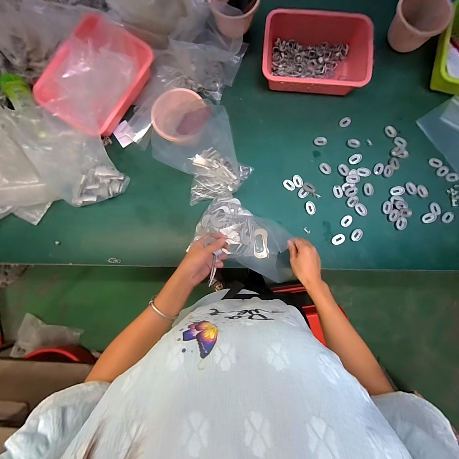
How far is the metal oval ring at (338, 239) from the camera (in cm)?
61.0
